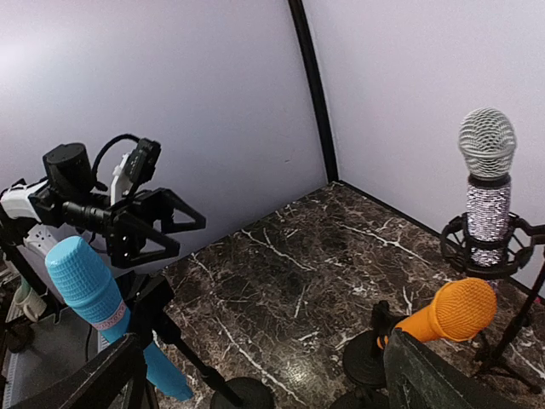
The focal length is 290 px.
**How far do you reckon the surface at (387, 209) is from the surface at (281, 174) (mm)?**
~343 millimetres

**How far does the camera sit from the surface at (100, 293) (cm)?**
~18.2 centimetres

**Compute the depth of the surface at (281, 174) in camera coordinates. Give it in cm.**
~91.5 centimetres

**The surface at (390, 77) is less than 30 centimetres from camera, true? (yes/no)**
No

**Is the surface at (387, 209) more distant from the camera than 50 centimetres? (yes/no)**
Yes

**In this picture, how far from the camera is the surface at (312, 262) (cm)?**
~66.6 centimetres

